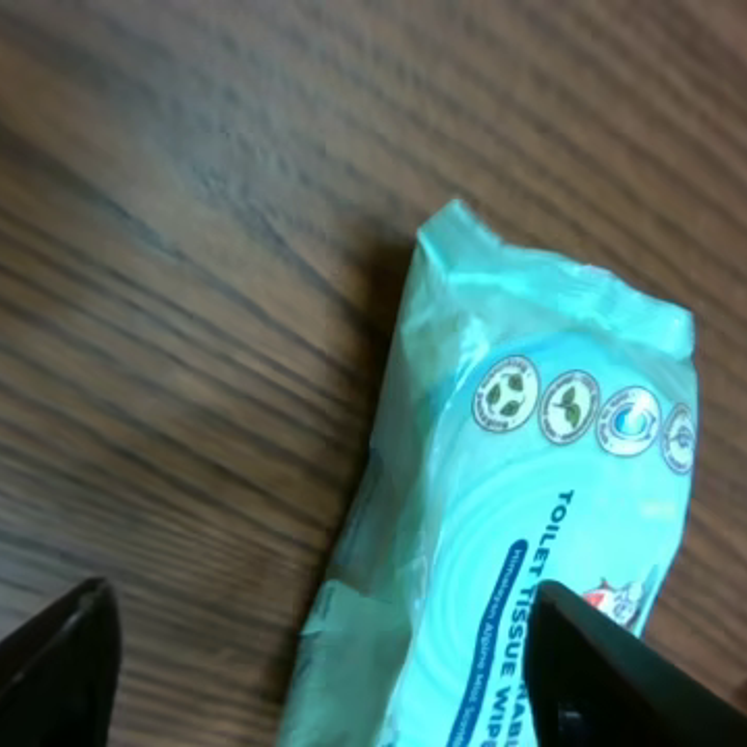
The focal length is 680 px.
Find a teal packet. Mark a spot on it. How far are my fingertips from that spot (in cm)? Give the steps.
Where the fingertips would meet: at (318, 617), depth ≈ 9.5 cm
Teal packet: at (526, 488), depth ≈ 12.4 cm
Ahead = object depth − fingertip depth = 12.4 − 9.5 = 2.9 cm
Right of the fingertips ≈ 3.8 cm
Down from the fingertips ≈ -1.3 cm
Straight-line distance = √(ahead² + right² + down²) = √(2.9² + 3.8² + (-1.3)²) = 5.0 cm
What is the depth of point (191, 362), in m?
0.126
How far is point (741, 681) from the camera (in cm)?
22.5
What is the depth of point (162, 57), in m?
0.112
